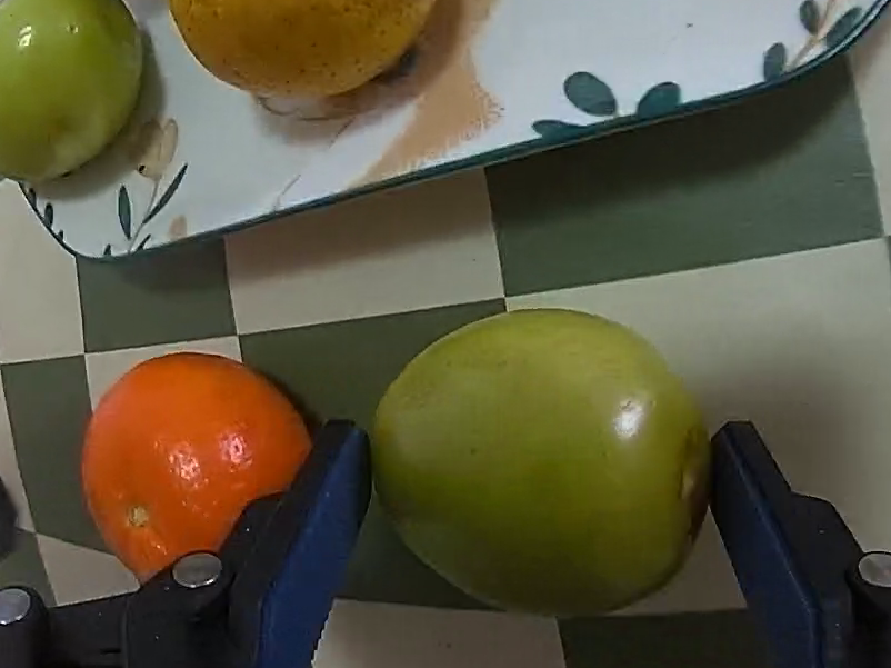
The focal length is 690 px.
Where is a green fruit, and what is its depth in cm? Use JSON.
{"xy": [539, 448], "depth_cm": 9.8}
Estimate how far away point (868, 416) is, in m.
0.124
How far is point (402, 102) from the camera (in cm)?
14.2
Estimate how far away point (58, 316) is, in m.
0.208
